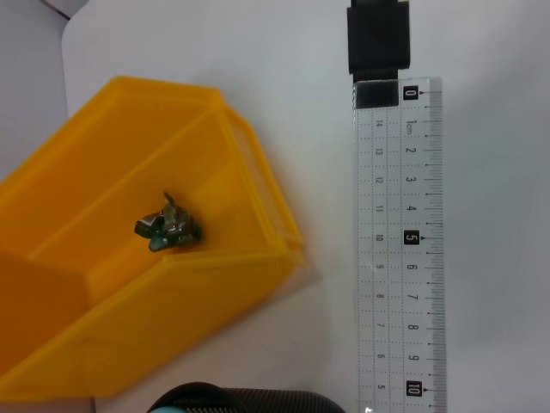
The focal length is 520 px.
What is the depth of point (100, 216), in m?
0.41
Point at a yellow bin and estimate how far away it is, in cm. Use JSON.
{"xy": [98, 310], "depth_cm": 27.5}
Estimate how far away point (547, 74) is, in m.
0.30
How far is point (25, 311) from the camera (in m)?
0.39
